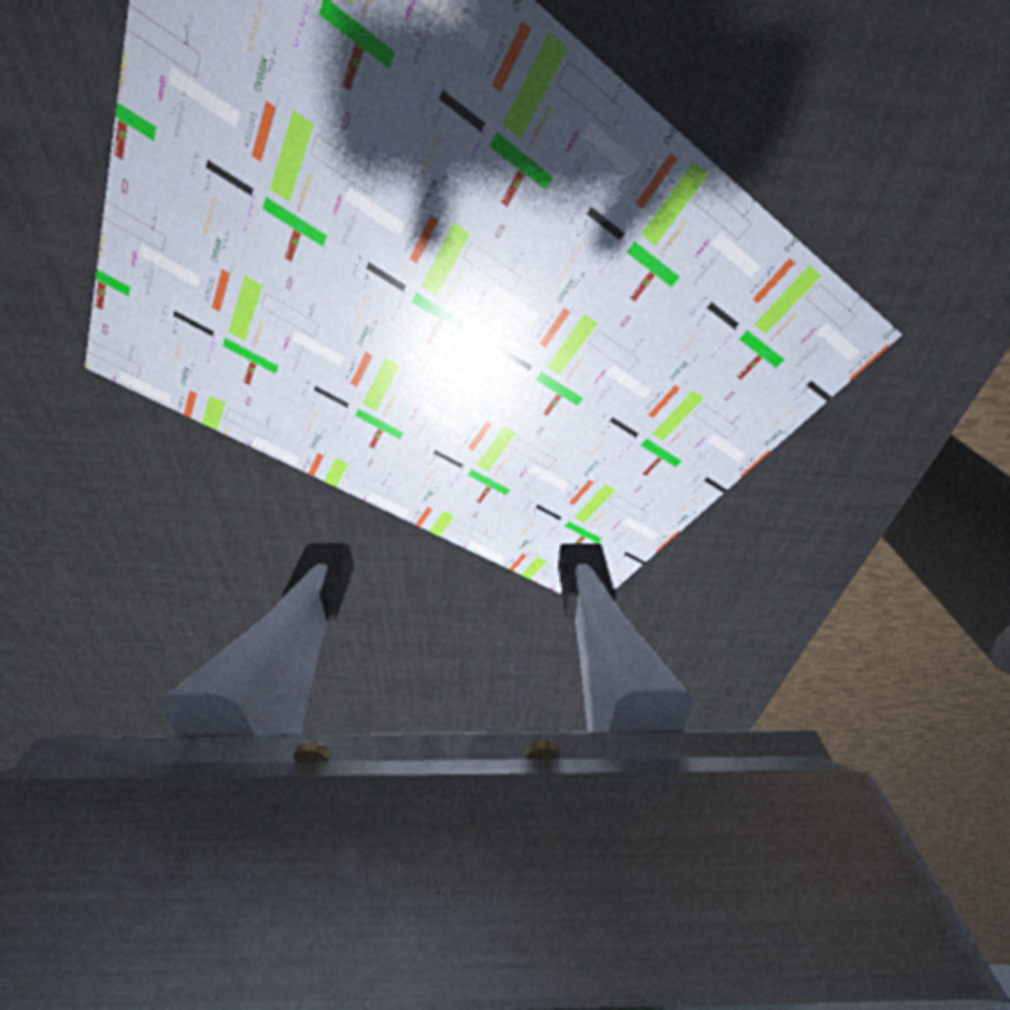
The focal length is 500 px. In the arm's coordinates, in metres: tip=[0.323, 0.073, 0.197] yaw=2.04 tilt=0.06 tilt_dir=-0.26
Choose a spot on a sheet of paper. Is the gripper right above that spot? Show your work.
Sheet of paper: pixel (453, 273)
Where the gripper would land: (484, 366)
Gap right in the picture ≈ -0.012 m
Gap up in the picture ≈ 0.039 m
Picture right, in the arm's axes = (cos(yaw), sin(yaw)) = (cos(2.04), sin(2.04)) = (-0.452, 0.892)
Picture up, in the arm's axes = (-sin(yaw), cos(yaw)) = (-0.892, -0.452)
Move = gap right × picture right + gap up × picture up = -0.012 × (-0.452, 0.892) + 0.039 × (-0.892, -0.452) = (-0.029, -0.028) m
Goal = tip + move = (0.323, 0.073) + (-0.029, -0.028) = (0.294, 0.045) m
Length of the move = √((-0.029)² + (-0.028)²) = 0.040 m
Lined up (within 0.02 m)? 0.040 ≥ 0.02, so no
